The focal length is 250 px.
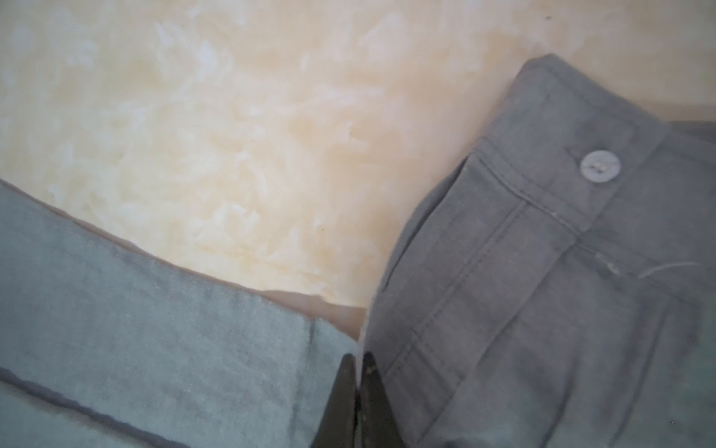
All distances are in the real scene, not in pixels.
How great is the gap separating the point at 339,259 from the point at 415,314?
0.044 metres

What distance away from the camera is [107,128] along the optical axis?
0.460 ft

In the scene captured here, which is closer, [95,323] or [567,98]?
[567,98]

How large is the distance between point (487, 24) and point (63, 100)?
0.231 metres

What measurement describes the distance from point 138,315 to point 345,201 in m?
0.131

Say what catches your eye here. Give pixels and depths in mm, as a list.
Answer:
- gray shirt (542, 310): 112 mm

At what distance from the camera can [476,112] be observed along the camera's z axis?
119 millimetres

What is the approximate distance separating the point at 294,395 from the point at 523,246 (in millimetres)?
132

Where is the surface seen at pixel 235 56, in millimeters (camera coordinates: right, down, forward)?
(-64, -83, 132)

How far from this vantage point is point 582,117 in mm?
110

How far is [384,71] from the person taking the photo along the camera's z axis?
123 mm

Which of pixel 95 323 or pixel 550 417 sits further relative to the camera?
pixel 95 323

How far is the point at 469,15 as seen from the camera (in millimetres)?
118

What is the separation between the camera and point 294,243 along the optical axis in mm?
130

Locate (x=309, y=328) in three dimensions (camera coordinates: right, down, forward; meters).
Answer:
(-0.024, 0.050, 0.129)

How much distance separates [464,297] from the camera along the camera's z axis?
0.116 m

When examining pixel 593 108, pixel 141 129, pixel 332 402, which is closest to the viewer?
pixel 332 402

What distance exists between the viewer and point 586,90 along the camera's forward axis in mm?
110
